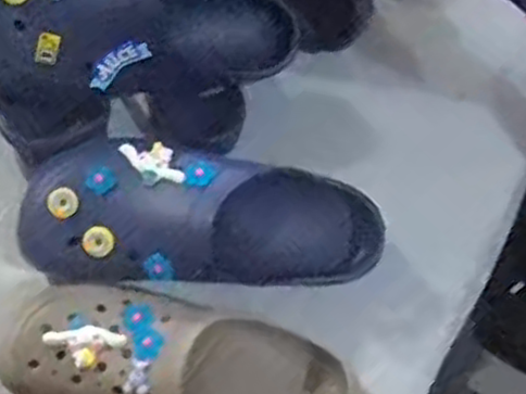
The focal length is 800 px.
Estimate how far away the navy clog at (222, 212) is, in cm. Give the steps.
Endpoints: (18, 212), (384, 222)
True size ≈ 31.7 cm
Size in pixels = √((384 − 18)² + (222 − 212)²) = 366 px
Depth = focal length × true size ÷ size in pixels = 800 × 31.7 ÷ 366 = 69.3 cm
